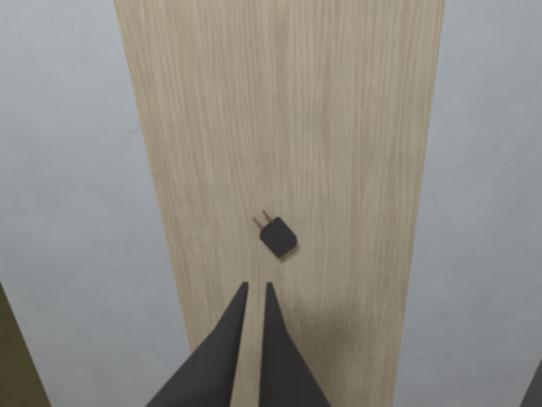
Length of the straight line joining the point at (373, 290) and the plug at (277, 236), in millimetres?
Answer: 143 millimetres
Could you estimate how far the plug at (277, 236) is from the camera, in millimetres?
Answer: 219 millimetres
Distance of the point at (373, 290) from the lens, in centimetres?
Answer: 26.2 centimetres
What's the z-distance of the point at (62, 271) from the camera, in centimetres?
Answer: 26.3 centimetres
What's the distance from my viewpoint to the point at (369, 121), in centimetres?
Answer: 20.9 centimetres
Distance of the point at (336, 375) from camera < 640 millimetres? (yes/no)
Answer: yes
